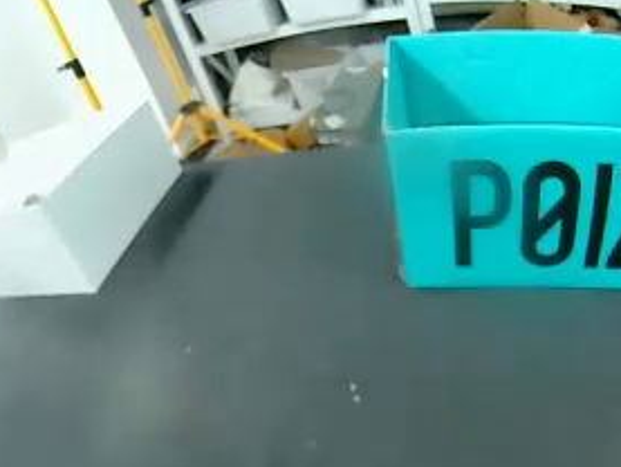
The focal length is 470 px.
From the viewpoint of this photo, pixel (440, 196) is 0.367 metres away.
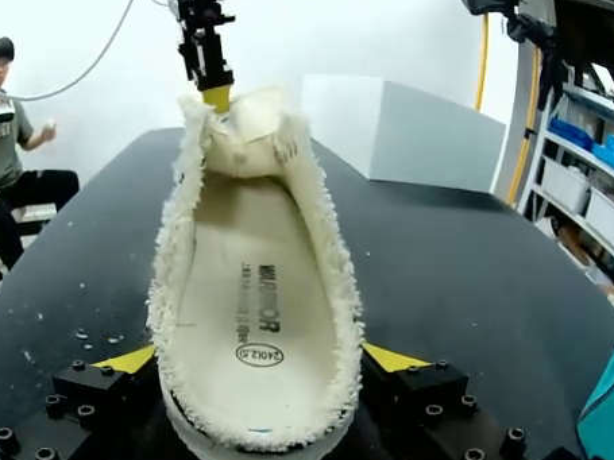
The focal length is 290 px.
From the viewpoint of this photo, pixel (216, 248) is 0.148 metres away.
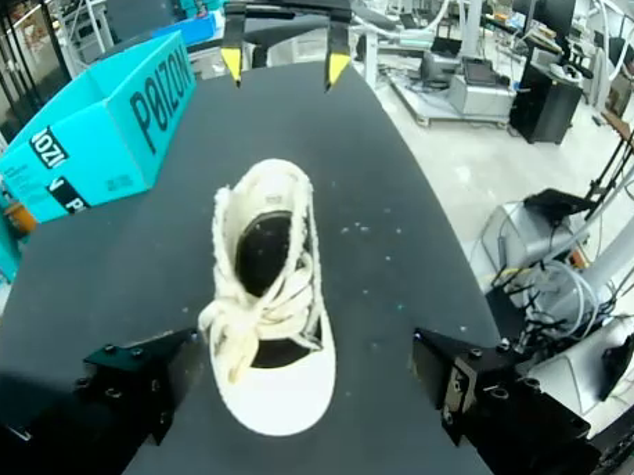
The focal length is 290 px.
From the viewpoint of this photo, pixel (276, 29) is 1.016 metres away.
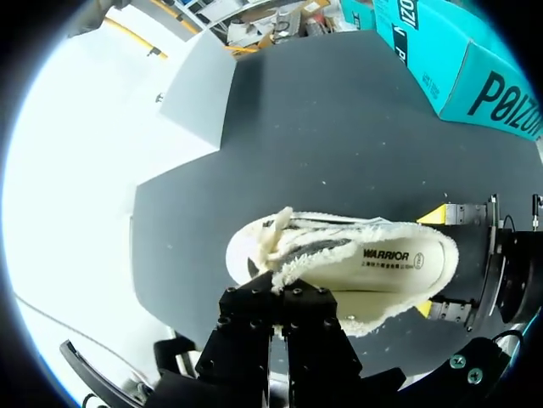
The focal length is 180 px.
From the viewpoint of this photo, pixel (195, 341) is 0.273 metres away.
